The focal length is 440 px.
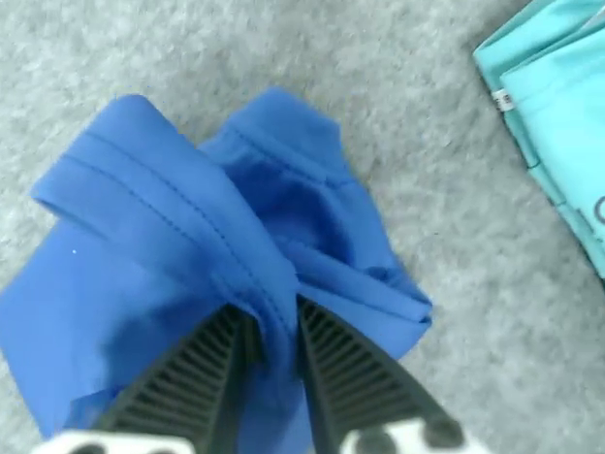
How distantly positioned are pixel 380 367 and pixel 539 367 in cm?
11.1

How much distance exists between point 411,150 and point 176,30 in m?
0.094

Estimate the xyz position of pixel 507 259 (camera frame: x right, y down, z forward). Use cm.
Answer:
(7.7, 1.2, 16.8)

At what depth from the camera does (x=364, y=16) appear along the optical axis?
0.506ft

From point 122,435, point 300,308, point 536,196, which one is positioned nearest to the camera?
point 122,435

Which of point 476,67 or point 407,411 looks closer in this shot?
point 407,411

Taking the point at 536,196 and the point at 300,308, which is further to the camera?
the point at 536,196

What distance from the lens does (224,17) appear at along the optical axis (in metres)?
0.153

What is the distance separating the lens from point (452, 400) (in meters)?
0.176

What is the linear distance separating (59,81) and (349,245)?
11.9cm

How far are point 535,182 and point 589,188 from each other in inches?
0.68

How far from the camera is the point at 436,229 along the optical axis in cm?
16.5

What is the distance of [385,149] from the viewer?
161 mm

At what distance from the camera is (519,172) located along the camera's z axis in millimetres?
164

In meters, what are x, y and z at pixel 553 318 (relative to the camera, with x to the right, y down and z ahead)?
(0.096, 0.035, 0.172)

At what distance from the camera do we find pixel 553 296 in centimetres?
17.1

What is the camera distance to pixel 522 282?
0.557 ft

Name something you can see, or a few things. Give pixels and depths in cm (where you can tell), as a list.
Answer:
- teal shirt (564, 121): 15.3 cm
- blue shirt (137, 275)
